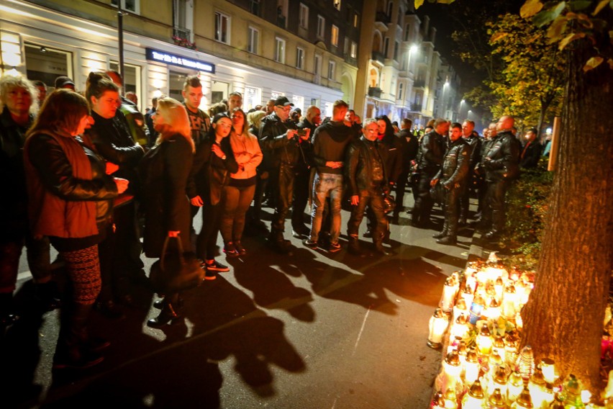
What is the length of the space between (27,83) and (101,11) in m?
13.3

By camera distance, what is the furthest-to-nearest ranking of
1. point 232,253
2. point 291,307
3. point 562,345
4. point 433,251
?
point 433,251 → point 232,253 → point 291,307 → point 562,345

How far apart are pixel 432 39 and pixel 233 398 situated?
6517cm

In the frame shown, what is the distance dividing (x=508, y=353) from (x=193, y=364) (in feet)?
8.23

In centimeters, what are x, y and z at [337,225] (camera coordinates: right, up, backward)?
(52, -34, -621)

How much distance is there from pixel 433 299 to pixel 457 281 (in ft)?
3.31

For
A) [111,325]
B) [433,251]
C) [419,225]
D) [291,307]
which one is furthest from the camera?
[419,225]

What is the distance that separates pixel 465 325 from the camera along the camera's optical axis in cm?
320

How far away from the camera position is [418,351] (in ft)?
12.1

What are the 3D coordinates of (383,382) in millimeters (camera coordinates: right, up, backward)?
(640, -1488, -3148)

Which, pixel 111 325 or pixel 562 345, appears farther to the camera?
pixel 111 325

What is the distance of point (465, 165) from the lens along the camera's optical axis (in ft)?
22.6

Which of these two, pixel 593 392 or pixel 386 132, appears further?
pixel 386 132

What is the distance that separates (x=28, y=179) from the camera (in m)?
2.79

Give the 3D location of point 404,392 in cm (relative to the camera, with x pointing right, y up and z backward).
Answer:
(80, -152, -306)

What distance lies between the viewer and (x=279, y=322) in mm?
3957

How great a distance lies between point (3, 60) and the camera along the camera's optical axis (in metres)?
11.5

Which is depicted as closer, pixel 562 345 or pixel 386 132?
pixel 562 345

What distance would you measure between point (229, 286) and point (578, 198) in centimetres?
370

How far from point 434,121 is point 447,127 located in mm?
741

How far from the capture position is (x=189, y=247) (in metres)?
3.66

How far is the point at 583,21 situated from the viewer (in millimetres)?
1975

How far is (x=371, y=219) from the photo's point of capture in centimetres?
694
